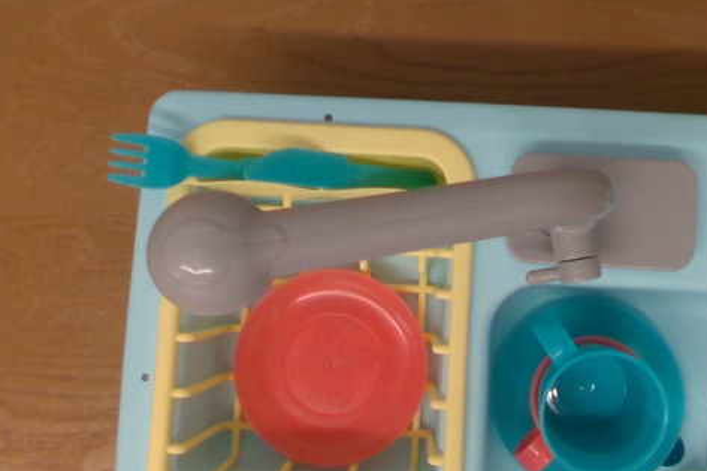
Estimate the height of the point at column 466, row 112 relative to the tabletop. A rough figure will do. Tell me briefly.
The point at column 466, row 112 is 10 centimetres above the tabletop.
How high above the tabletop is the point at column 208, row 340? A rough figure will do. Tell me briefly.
The point at column 208, row 340 is 8 centimetres above the tabletop.
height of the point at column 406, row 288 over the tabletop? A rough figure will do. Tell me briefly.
Relative to the tabletop, the height of the point at column 406, row 288 is 5 centimetres.
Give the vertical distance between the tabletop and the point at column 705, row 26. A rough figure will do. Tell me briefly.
Relative to the tabletop, the height of the point at column 705, row 26 is 0 centimetres.
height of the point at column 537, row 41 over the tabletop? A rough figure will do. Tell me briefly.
Measured up from the tabletop, the point at column 537, row 41 is at 0 centimetres.
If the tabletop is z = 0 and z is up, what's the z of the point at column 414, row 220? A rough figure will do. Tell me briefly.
Measured up from the tabletop, the point at column 414, row 220 is at 27 centimetres.
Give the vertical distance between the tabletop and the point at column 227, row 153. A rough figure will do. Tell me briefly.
The point at column 227, row 153 is 10 centimetres above the tabletop.
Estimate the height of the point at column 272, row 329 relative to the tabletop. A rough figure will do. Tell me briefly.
Relative to the tabletop, the height of the point at column 272, row 329 is 6 centimetres.
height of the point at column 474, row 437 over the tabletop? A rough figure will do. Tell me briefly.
The point at column 474, row 437 is 10 centimetres above the tabletop.
